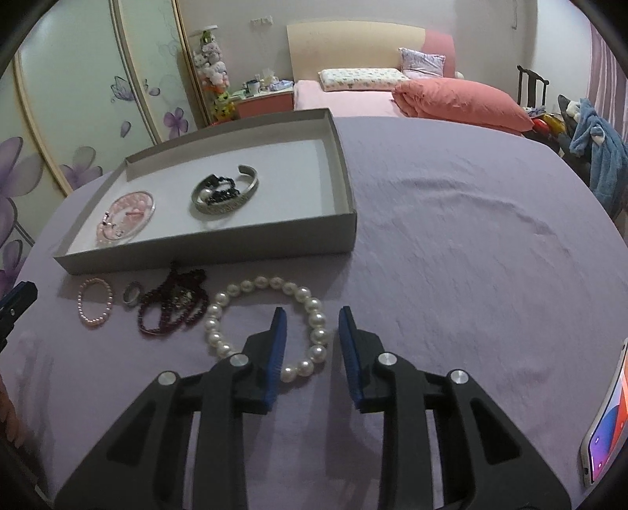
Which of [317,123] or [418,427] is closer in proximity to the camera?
[418,427]

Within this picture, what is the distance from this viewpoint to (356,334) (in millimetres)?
96

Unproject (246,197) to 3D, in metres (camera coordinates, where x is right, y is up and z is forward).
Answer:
(-0.058, 0.051, 0.200)

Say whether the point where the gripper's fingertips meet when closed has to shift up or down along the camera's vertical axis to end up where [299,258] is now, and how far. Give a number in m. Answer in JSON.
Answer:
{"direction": "up", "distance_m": 0.035}

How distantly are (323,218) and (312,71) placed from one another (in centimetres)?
208.9

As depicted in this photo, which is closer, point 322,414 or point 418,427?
point 418,427

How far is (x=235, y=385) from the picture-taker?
0.068 metres

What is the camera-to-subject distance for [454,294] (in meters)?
0.131

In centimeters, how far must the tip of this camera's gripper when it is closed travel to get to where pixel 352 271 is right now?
4.1

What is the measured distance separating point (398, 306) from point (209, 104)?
2.279 meters

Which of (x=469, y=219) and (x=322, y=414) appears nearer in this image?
(x=322, y=414)

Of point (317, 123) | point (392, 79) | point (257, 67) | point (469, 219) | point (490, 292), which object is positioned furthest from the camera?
point (257, 67)

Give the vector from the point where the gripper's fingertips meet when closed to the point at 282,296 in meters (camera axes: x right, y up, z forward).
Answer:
(-0.020, 0.012, 0.015)

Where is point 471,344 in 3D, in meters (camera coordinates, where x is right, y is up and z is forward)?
(0.091, -0.051, 0.110)

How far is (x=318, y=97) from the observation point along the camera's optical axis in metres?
1.298

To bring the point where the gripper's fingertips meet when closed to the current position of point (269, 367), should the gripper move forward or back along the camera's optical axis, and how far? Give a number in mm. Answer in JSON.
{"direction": "back", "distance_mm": 53}

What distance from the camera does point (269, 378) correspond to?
0.072 meters

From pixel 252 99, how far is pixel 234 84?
1.280 ft

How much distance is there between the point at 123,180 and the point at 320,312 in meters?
0.370

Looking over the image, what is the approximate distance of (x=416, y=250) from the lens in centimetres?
15.5

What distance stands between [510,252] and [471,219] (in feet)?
0.145

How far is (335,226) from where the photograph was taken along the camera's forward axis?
0.137 meters

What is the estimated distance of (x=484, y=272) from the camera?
0.451ft

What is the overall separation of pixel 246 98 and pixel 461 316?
1977mm

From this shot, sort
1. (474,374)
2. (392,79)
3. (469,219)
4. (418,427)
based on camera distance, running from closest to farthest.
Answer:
(418,427) < (474,374) < (469,219) < (392,79)

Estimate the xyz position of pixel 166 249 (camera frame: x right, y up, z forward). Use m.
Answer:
(-0.102, 0.005, 0.145)

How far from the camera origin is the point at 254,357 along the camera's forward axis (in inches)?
3.21
